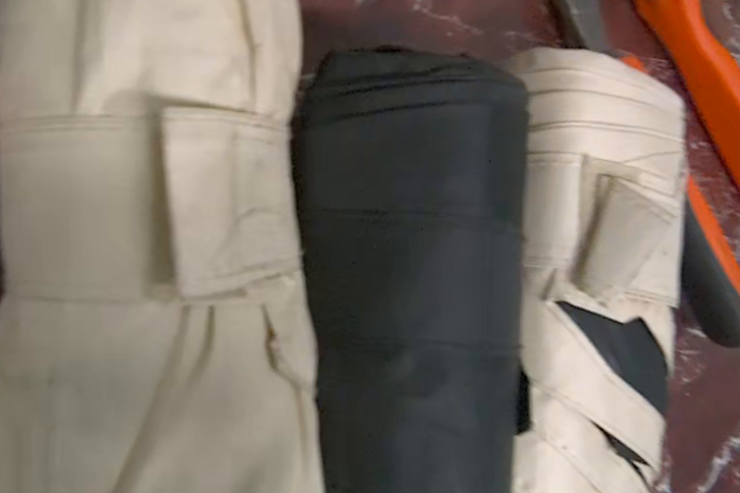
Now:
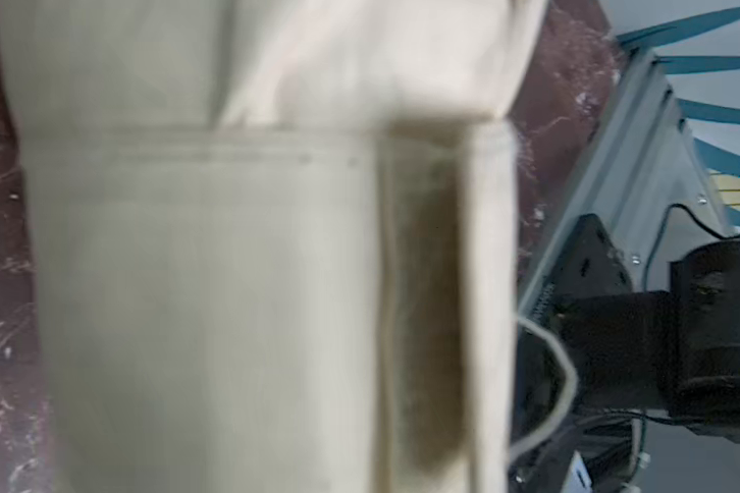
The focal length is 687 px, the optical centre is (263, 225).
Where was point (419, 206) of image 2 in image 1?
moved
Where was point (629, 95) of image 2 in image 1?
out of view
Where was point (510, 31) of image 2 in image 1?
moved
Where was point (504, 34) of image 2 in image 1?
moved
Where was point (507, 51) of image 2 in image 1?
moved
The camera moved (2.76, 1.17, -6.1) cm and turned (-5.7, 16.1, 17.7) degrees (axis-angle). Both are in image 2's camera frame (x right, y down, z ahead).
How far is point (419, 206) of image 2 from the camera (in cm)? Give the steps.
In image 1: it moved, so can't triangulate
Estimated depth ≈ 5.6 cm
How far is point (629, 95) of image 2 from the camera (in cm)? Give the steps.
In image 1: out of view, so can't triangulate
Estimated depth ≈ 57.0 cm
